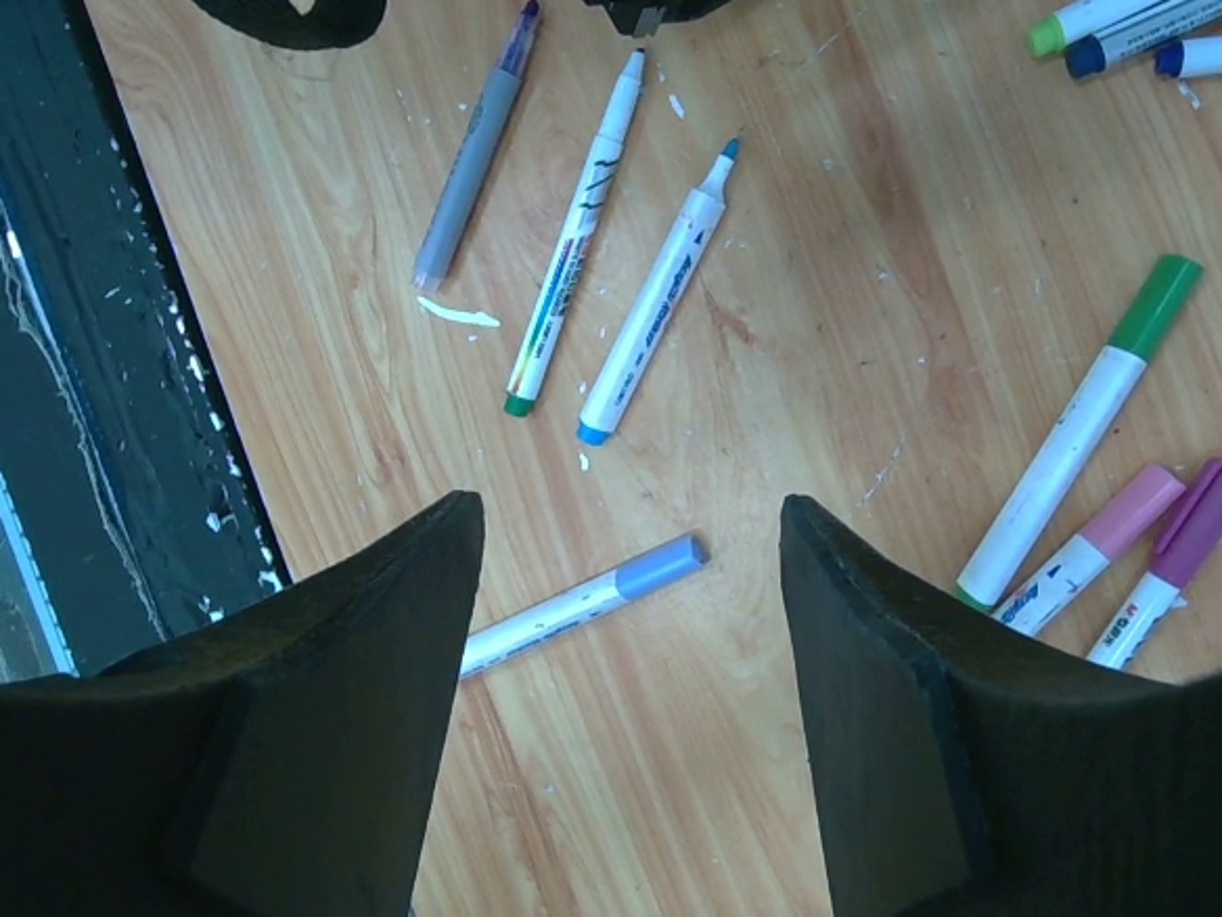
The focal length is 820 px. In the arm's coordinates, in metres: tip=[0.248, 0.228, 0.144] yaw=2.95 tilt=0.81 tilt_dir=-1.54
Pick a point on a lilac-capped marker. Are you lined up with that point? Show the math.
Lilac-capped marker: pixel (666, 566)
Spot straight below the gripper: (733, 437)
Error right in the picture ~ -0.021 m
Error up in the picture ~ -0.043 m
Picture right, in the arm's axes = (cos(yaw), sin(yaw)) = (cos(2.95), sin(2.95)) = (-0.982, 0.190)
Picture up, in the arm's axes = (-sin(yaw), cos(yaw)) = (-0.190, -0.982)
Move = error right * picture right + error up * picture up = -0.021 * (-0.982, 0.190) + (-0.043) * (-0.190, -0.982) = (0.029, 0.038) m
Goal = tip + move = (0.248, 0.228) + (0.029, 0.038) = (0.277, 0.266) m
Distance to move = sqrt(0.029**2 + 0.038**2) = 0.048 m
Lined up (within 0.02 m)? 0.048 >= 0.02, so no
